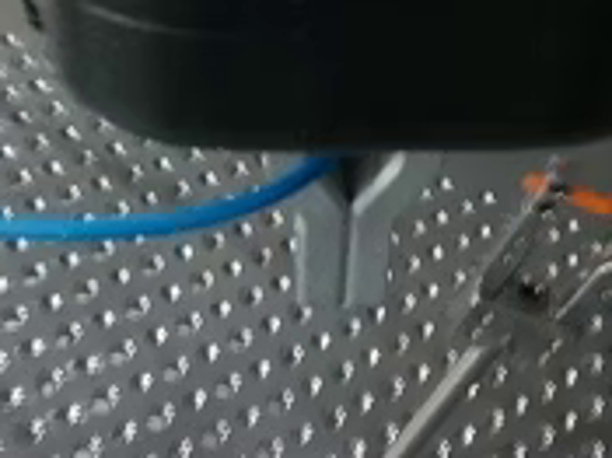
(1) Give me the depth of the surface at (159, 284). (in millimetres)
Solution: 392 millimetres.
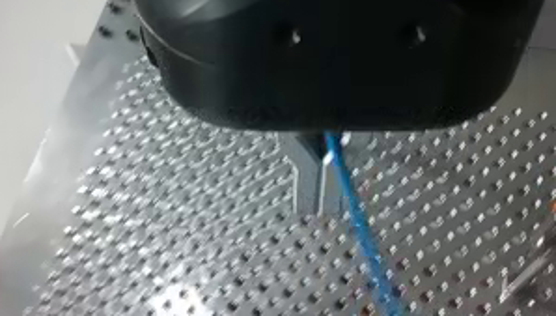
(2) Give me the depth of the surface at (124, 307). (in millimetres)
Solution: 434 millimetres.
